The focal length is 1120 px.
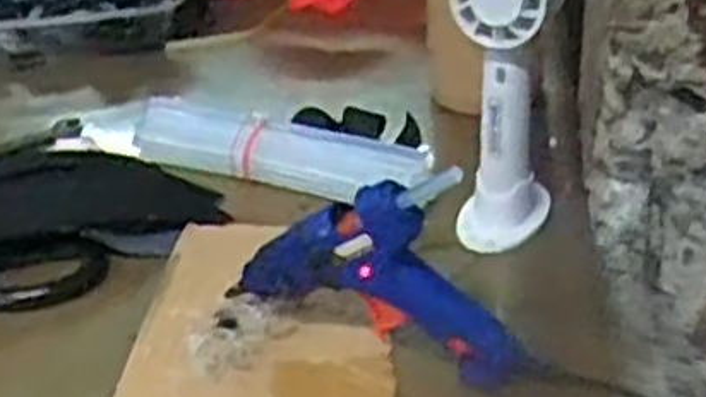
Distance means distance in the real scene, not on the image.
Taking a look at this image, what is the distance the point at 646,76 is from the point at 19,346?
340 millimetres

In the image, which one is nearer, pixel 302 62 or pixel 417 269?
pixel 417 269

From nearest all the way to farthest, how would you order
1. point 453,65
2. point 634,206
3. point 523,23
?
point 523,23, point 634,206, point 453,65

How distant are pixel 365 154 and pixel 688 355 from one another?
0.722ft

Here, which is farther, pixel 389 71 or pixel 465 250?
pixel 389 71

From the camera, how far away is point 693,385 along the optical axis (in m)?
0.622

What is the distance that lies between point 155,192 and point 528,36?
0.241 metres

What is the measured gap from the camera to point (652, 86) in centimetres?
55.1

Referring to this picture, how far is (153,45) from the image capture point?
0.846 m

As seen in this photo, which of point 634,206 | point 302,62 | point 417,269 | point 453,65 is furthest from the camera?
point 302,62

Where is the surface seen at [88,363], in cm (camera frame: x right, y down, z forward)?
(-13.2, 8.3, 57.5)

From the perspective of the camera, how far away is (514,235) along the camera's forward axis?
2.069 feet

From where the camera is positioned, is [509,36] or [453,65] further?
[453,65]

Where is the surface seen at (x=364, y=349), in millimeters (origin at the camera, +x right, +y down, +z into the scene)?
(5, 74, 549)

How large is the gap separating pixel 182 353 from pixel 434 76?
326mm

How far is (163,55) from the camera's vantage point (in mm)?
853

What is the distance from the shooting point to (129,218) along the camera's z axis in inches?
25.38

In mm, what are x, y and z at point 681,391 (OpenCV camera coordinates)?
(188, 110, 627)

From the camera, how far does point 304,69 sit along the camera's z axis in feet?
2.798

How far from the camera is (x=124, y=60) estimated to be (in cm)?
83.3

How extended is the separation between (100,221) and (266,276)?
0.139 meters

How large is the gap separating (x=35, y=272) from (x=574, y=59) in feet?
1.212

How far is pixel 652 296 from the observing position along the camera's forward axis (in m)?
0.639
